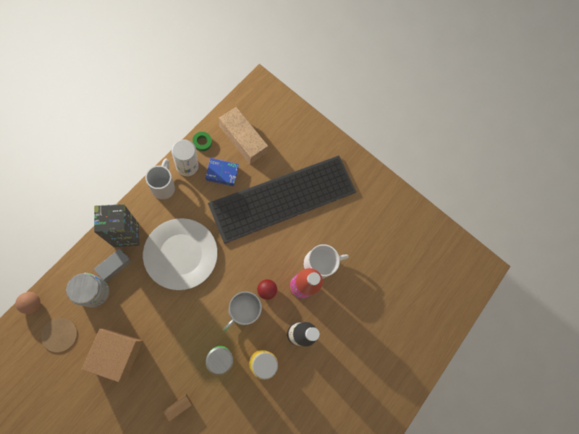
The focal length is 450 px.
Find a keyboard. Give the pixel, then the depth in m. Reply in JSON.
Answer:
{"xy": [281, 199], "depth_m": 1.329}

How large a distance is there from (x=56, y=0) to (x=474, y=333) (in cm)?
265.9

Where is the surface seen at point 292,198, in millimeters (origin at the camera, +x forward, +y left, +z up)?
(1334, -10, 55)

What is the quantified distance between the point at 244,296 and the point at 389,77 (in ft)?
5.507

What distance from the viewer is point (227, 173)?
1314 mm

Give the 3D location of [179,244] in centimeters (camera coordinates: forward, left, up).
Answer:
(126.5, 31.2, -7.9)

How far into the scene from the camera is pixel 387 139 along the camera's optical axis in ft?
7.654

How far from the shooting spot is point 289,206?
52.27 inches

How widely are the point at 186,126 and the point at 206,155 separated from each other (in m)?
0.922

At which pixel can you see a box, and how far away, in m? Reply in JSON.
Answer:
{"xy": [221, 172], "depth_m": 1.313}

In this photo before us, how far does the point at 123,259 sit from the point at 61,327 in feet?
0.763

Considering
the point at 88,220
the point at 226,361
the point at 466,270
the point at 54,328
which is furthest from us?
the point at 88,220

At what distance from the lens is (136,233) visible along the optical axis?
1.219m

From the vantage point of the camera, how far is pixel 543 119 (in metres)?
2.505

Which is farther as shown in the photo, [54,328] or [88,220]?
[88,220]

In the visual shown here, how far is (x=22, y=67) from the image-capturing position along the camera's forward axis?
2.153m

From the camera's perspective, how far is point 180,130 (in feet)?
7.168

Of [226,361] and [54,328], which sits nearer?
[226,361]

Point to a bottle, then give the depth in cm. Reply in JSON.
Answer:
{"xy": [302, 334], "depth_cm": 107.5}

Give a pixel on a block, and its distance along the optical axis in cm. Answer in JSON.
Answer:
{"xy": [177, 407], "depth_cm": 113.5}

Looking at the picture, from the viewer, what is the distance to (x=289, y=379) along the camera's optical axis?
1.219 metres
